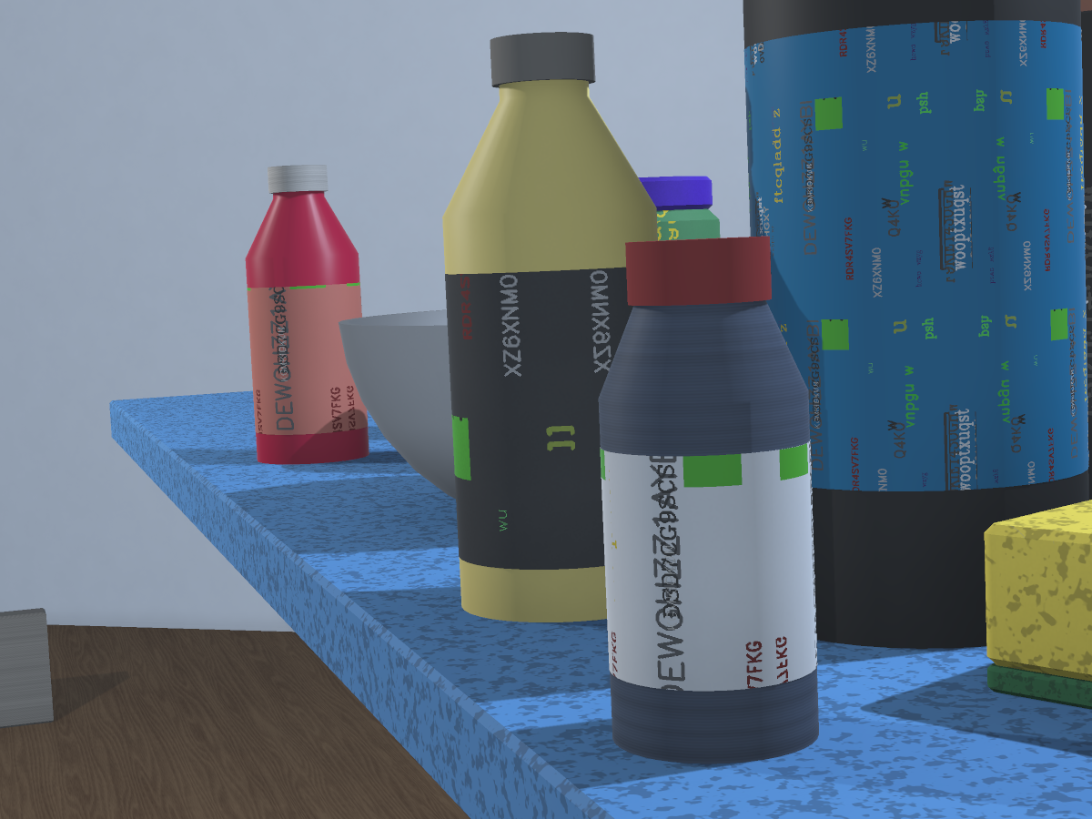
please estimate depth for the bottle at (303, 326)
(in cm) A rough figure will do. 90
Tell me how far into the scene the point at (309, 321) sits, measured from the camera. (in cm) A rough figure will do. 91
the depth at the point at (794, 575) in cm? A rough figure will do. 37
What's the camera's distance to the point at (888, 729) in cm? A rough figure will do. 39
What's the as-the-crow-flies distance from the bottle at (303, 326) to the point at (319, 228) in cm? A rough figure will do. 5
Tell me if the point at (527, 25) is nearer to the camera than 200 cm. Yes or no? no
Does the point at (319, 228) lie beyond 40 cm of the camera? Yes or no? yes
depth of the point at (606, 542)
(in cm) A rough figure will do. 38
